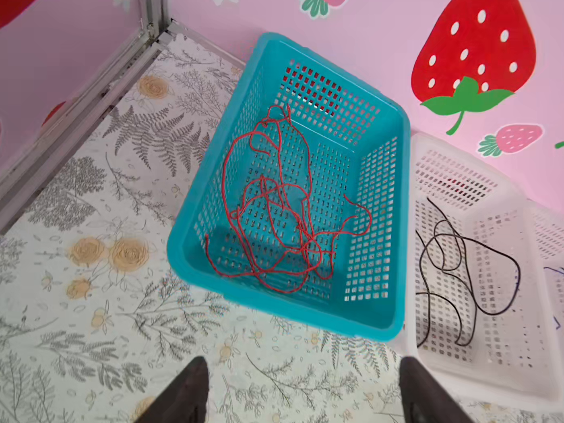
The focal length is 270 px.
1. Looking at this image, is the blue basket seen at (350, 123) placed to the right or the left of the white basket seen at (506, 370)?
left
2. Is the blue basket seen at (350, 123) under 57 centimeters wide? (Y/N)
Y
3. The white basket seen at (506, 370) is the goal: which vertical direction on screen gets the blue basket seen at (350, 123) there?
down
